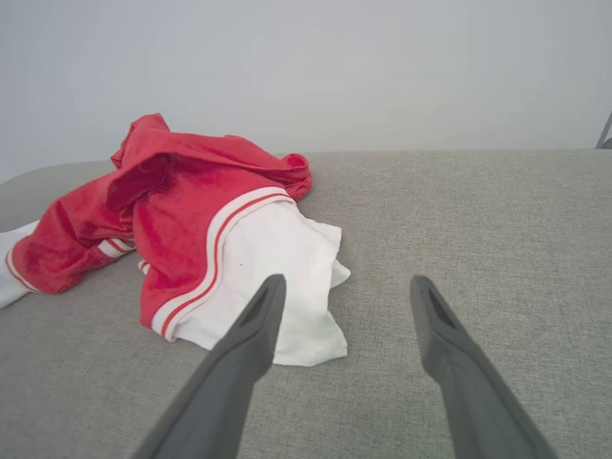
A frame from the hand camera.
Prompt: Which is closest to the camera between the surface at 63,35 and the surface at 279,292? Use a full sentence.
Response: In the comparison between the surface at 63,35 and the surface at 279,292, the closer to the camera is the surface at 279,292.

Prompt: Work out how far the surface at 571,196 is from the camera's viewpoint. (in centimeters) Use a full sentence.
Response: The camera is separated from the surface at 571,196 by 24 centimeters.

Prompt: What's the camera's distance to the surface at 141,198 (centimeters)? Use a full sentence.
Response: From where the picture was taken, the surface at 141,198 is about 27 centimeters away.

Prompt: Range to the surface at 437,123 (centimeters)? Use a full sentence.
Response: The z-distance from the camera to the surface at 437,123 is 46 centimeters.

